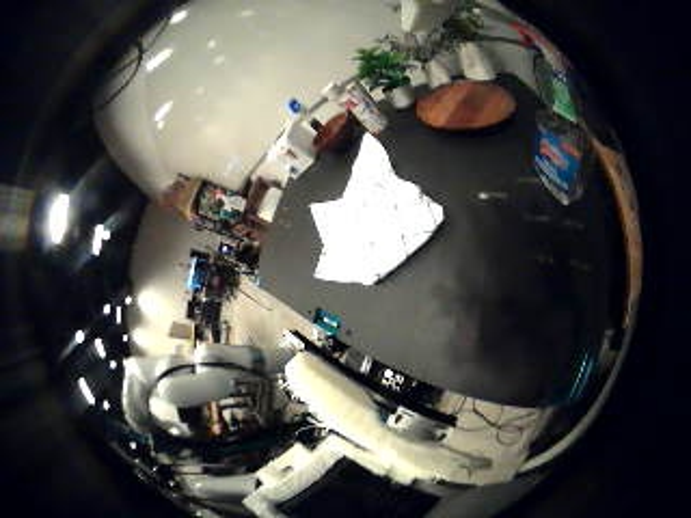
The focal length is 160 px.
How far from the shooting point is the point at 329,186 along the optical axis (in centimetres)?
53.7

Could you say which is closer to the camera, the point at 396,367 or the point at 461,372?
the point at 461,372

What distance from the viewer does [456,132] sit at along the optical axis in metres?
0.27

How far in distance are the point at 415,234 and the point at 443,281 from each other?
88 millimetres

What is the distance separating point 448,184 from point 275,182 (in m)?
1.60

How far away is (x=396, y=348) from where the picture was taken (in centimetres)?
25.1

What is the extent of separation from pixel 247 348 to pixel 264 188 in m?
1.39

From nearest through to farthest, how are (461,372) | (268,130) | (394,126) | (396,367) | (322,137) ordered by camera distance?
(461,372) → (396,367) → (394,126) → (322,137) → (268,130)

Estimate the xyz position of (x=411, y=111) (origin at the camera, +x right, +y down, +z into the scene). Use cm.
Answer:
(21.1, -45.7, 38.7)

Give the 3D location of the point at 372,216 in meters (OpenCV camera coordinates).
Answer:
(0.054, -0.075, 0.312)

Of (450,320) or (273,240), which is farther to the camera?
(273,240)

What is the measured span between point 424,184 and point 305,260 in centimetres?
38.4

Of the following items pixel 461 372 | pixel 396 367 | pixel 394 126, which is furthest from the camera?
pixel 394 126

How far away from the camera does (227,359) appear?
0.33 metres

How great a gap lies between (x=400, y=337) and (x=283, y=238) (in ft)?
1.89

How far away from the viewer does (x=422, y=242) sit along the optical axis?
246 mm

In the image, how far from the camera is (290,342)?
0.53 metres

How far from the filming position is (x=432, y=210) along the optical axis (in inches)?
9.50

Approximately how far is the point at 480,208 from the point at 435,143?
0.672 ft

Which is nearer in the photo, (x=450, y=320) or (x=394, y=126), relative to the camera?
(x=450, y=320)

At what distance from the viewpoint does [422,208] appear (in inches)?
9.70

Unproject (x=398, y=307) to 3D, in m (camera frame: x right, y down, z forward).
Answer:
(0.094, 0.091, 0.272)

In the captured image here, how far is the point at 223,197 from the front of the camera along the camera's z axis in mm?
1127
